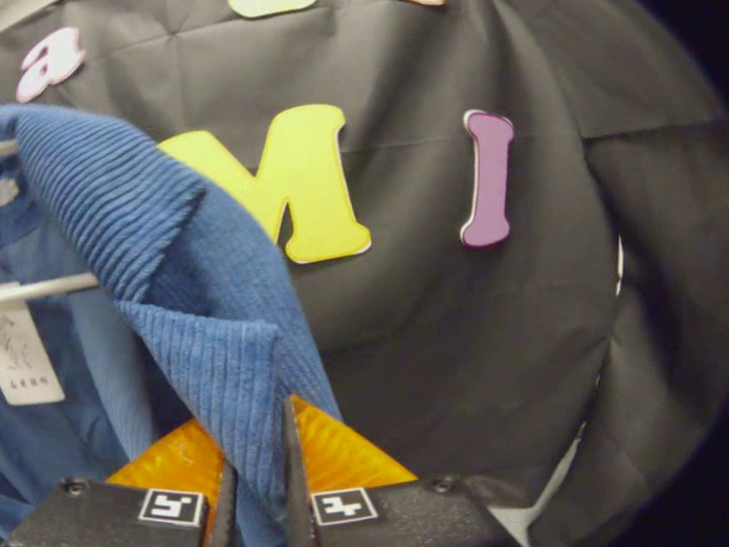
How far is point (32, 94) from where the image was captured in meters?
0.157

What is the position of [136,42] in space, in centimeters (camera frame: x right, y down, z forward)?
(-18.1, -24.7, 18.2)

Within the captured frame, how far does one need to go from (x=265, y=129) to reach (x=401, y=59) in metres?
0.143

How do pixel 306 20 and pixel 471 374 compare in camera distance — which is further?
pixel 471 374

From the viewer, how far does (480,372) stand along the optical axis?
31.8cm

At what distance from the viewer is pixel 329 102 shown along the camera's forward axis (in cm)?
22.8

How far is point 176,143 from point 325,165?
4.52 inches

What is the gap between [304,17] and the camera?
0.707 ft

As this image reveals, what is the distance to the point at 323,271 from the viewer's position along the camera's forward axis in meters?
0.251

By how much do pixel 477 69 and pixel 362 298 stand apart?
26.2 centimetres

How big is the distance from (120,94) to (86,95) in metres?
0.040

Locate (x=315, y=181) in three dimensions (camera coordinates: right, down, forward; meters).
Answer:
(-0.032, -0.074, 0.231)

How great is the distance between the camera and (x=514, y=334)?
1.015ft

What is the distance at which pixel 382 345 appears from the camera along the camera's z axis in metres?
0.291

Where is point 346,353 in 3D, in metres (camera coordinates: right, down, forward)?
(-0.013, 0.079, 0.288)

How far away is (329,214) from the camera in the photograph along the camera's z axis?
0.784 feet

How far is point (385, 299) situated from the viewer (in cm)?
27.1

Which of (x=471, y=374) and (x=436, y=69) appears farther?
(x=471, y=374)

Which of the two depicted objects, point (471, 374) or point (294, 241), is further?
point (471, 374)

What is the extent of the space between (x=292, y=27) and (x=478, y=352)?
37.4cm

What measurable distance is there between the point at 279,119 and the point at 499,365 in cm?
32.3
